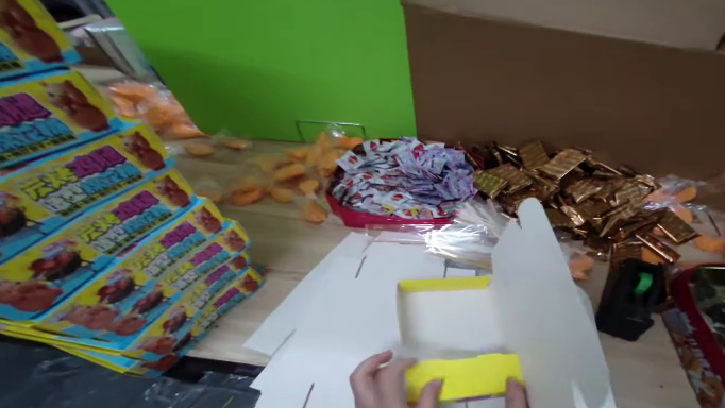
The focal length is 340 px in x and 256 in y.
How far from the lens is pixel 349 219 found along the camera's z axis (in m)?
0.646

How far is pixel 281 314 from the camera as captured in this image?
487 mm

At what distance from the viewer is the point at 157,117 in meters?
0.973

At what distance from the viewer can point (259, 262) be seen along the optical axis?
23.55 inches

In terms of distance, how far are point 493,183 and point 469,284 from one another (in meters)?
0.247

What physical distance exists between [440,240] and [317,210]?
250 millimetres

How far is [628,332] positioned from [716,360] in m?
0.103

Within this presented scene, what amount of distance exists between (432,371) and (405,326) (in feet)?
0.324

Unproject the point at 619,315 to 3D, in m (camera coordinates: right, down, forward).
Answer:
(0.346, 0.195, 0.365)

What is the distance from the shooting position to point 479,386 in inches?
11.92

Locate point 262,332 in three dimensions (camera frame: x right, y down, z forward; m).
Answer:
(-0.133, 0.230, 0.468)

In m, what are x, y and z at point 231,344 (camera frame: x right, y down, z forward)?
(-0.172, 0.249, 0.468)

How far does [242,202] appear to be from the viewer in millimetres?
724

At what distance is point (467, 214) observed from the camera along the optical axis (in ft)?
1.777

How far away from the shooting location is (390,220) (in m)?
0.600

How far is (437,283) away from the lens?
458 mm
